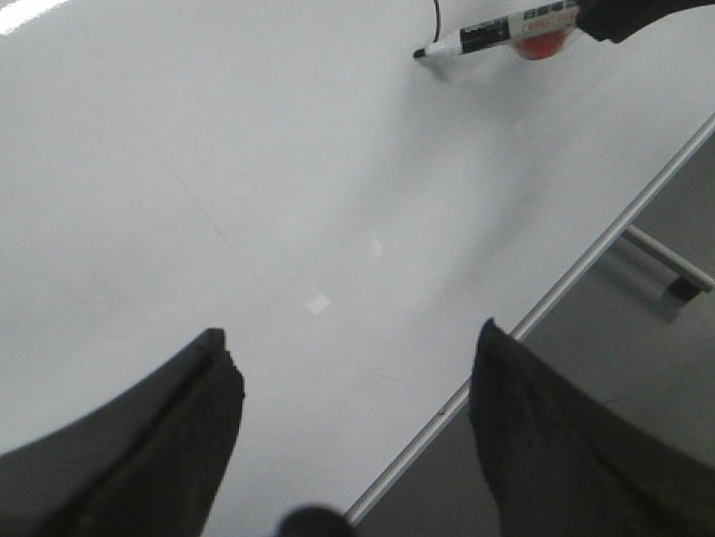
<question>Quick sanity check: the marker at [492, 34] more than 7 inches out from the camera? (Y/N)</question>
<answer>Y</answer>
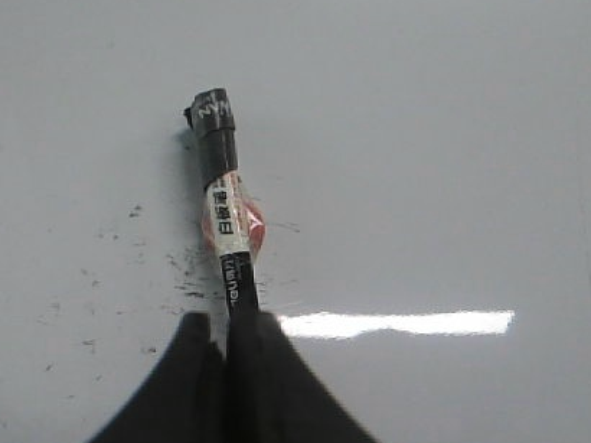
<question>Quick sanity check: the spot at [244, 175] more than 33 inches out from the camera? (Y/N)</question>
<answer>N</answer>
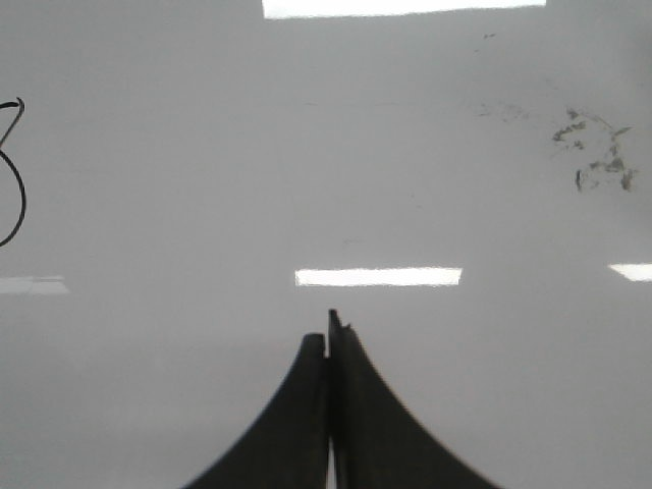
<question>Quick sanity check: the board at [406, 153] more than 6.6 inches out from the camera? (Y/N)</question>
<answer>Y</answer>
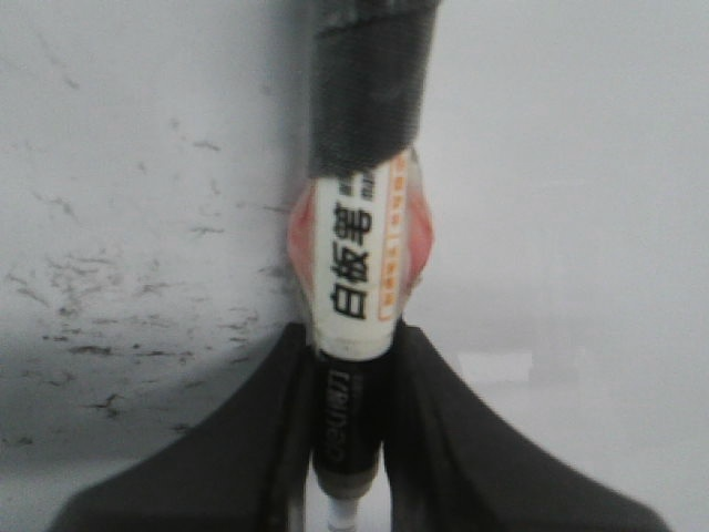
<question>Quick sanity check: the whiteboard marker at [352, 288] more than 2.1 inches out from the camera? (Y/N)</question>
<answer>Y</answer>
